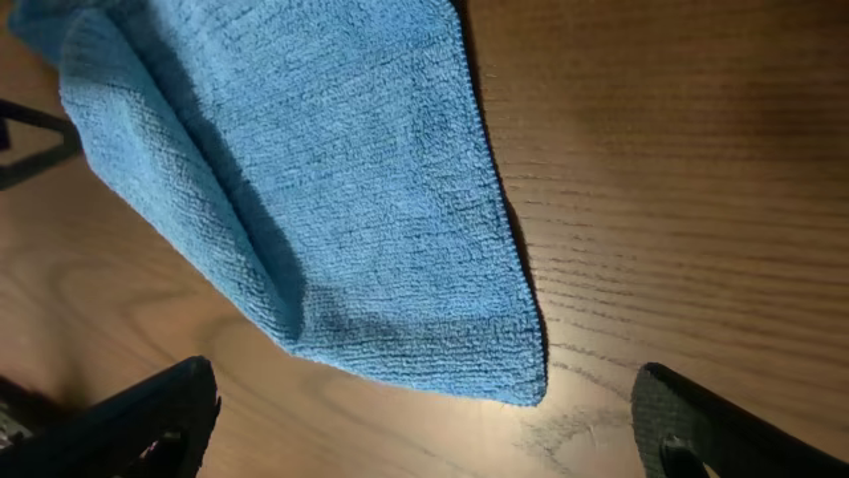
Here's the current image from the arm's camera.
<question>If I wanted my jaws lined up with the blue cloth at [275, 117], how far would I slide sideways? No need to be exact.</question>
<answer>left: 7 centimeters</answer>
<question>Teleop check — nudging the hand 30 centimeters forward, would it still be short of the blue cloth? (yes/no)</question>
<answer>no</answer>
<question>I'd like to know the vertical offset, gripper frame, from my fingers' line to the blue cloth. No need to be exact.</question>
<answer>up: 4 centimeters</answer>
